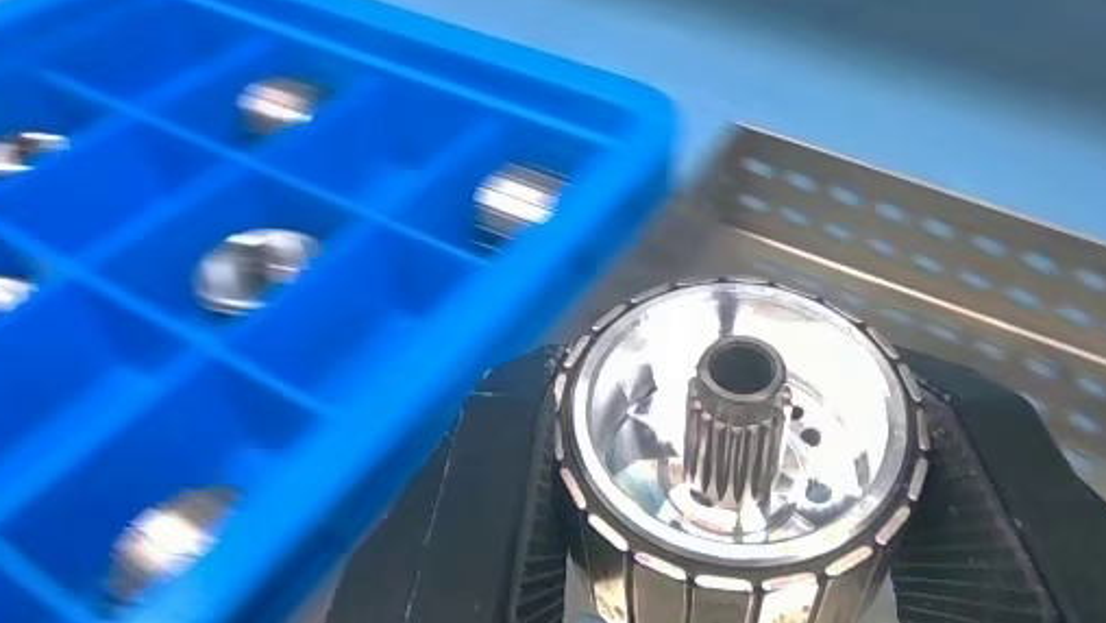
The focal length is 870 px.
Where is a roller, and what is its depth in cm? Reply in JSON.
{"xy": [736, 471], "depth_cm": 7.7}
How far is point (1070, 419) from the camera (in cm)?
25.8
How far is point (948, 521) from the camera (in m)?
0.07
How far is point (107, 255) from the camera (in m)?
0.25
